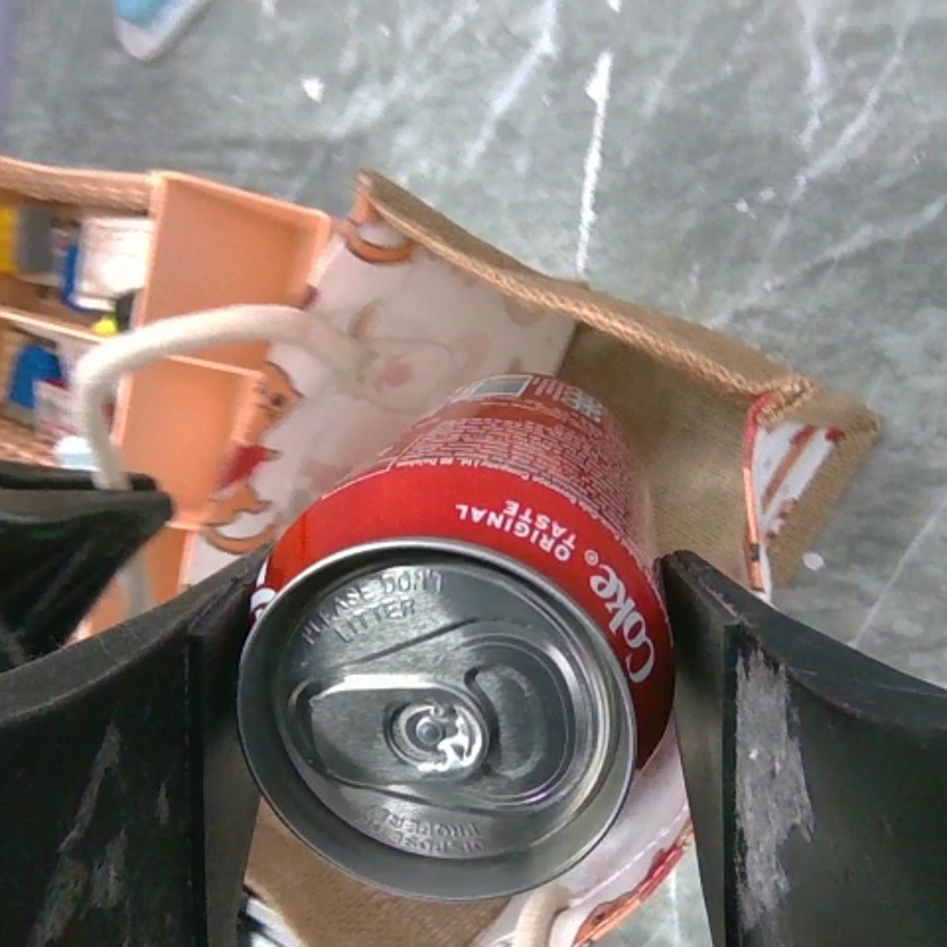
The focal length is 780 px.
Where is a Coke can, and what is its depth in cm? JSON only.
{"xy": [458, 675], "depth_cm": 10.9}
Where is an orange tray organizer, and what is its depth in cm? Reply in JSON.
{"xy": [229, 245], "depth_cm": 39.7}
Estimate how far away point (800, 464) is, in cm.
28.7
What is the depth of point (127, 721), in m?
0.083
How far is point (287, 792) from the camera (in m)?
0.114
